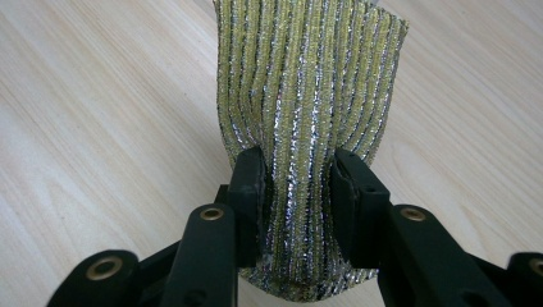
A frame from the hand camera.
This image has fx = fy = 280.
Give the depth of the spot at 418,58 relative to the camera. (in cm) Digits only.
24.5

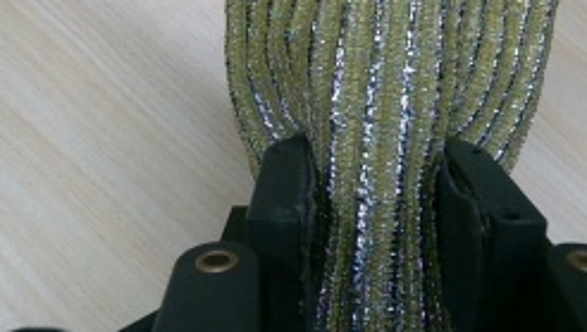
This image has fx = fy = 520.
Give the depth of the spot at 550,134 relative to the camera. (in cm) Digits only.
19.4

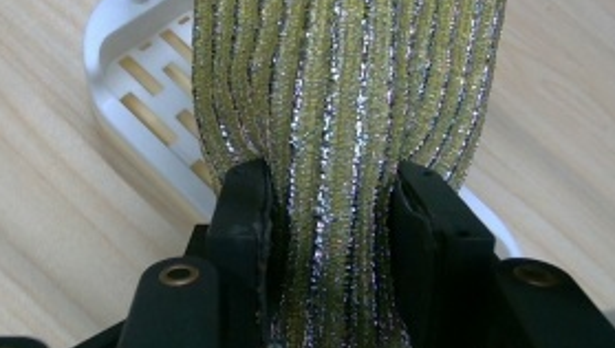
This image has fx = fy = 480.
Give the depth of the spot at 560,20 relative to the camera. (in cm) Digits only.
24.5

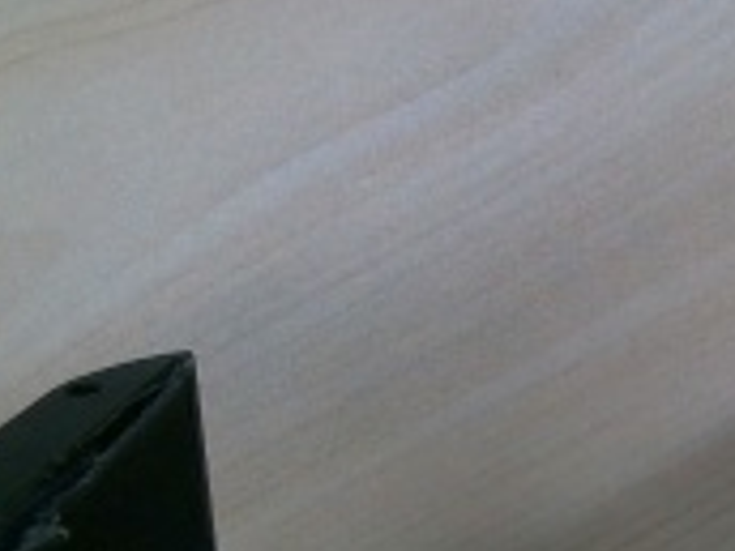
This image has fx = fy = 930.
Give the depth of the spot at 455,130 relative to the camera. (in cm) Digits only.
14.0

